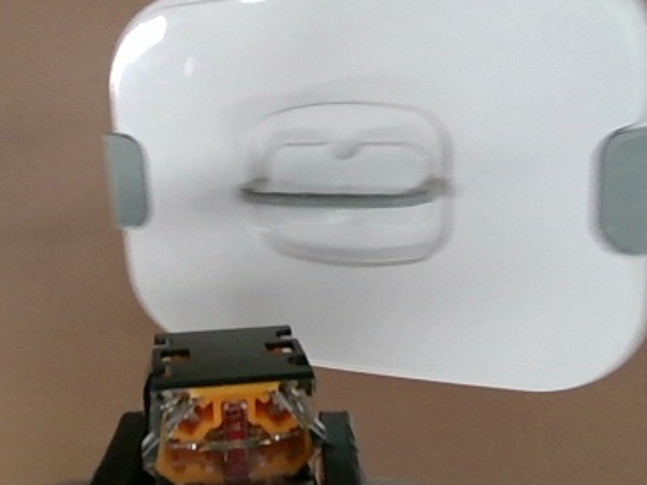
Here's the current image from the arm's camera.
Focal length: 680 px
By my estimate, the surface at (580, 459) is 56.5 centimeters from the camera.
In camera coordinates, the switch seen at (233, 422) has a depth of 13.8 centimeters.
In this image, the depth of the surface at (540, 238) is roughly 37.8 centimeters.
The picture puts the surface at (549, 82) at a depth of 35.4 centimeters.
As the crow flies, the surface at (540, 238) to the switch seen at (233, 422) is 27.8 centimeters.
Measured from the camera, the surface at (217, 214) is 44.7 centimeters away.
